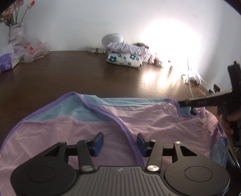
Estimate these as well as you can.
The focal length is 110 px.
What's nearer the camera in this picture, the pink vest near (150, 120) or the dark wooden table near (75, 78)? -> The pink vest.
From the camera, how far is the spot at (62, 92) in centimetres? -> 23.6 centimeters.
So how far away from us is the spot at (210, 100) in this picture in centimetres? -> 17.3 centimeters.
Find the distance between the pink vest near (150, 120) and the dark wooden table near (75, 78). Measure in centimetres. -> 23.4 centimeters.
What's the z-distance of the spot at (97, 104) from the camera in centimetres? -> 21.9 centimeters.
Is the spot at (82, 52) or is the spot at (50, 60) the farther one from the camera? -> The spot at (82, 52).
